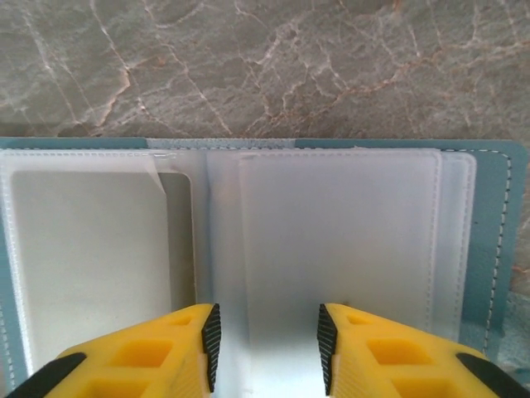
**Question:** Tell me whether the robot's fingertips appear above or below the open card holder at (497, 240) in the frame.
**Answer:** below

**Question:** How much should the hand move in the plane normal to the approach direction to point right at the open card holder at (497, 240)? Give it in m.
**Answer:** right: 0.063, up: 0.023

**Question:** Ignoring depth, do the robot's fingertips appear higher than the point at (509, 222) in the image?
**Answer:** no

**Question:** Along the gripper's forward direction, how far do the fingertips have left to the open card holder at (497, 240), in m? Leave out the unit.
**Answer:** 0.005

